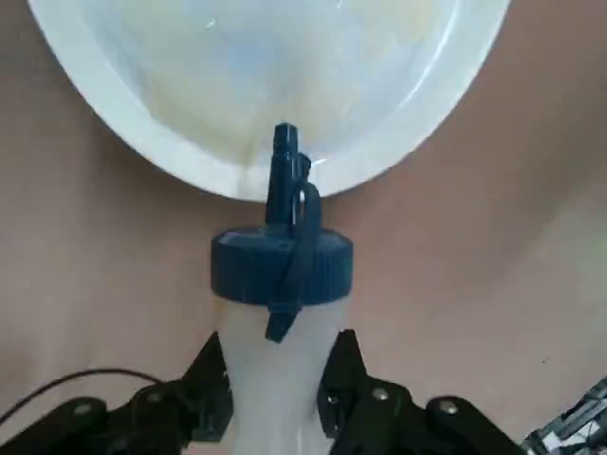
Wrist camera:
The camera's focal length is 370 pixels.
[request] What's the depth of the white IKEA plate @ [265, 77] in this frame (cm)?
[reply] 16.3
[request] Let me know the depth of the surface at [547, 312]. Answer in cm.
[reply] 41.7
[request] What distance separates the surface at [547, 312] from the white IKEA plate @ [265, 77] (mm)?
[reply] 422
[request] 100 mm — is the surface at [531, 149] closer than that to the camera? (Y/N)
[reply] N
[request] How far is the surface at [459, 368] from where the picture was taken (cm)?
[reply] 42.6
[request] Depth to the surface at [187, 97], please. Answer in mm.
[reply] 156
